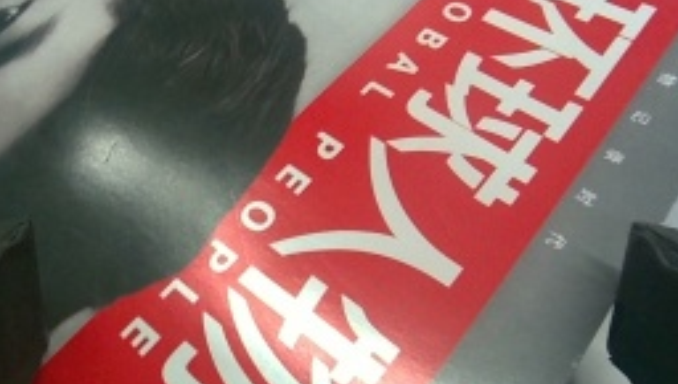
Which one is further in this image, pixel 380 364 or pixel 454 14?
pixel 454 14

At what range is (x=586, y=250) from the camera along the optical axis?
0.092 metres

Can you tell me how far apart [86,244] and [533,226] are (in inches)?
2.82

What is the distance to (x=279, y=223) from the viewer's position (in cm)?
9.3

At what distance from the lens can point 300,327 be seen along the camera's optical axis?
0.085 m

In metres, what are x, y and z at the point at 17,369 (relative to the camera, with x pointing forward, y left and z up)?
(0.073, 0.044, -0.024)

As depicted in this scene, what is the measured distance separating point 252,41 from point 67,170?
1.79 inches

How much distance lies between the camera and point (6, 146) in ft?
0.327

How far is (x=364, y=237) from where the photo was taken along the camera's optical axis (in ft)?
0.303

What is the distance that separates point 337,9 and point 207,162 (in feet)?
0.157

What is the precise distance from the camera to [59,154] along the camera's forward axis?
98 millimetres

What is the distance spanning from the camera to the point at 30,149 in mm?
99

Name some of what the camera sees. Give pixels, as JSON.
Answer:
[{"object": "red band", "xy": [350, 247]}]

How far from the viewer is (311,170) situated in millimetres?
98

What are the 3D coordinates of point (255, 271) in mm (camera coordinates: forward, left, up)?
(89, 13, -12)

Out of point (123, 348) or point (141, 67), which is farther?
point (141, 67)

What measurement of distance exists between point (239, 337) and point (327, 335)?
0.042 ft
